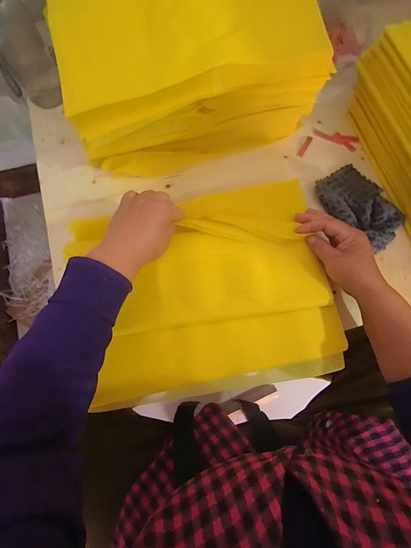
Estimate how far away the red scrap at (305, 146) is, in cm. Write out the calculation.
Edge pixels: (310, 136), (298, 156)
True size ≈ 4.2 cm
Size in pixels = √((310 − 298)² + (156 − 136)²) = 23 px
Focal length ≈ 250 px
Depth = focal length × true size ÷ size in pixels = 250 × 4.2 ÷ 23 = 45.7 cm
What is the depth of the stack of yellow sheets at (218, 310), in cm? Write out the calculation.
Edge pixels: (98, 379), (346, 338)
True size ≈ 35.3 cm
Size in pixels = √((346 − 98)² + (379 − 338)²) = 251 px
Depth = focal length × true size ÷ size in pixels = 250 × 35.3 ÷ 251 = 35.2 cm
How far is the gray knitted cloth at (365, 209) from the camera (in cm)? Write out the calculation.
Edge pixels: (317, 180), (391, 242)
True size ≈ 15.7 cm
Size in pixels = √((391 − 317)² + (242 − 180)²) = 97 px
Depth = focal length × true size ÷ size in pixels = 250 × 15.7 ÷ 97 = 40.5 cm
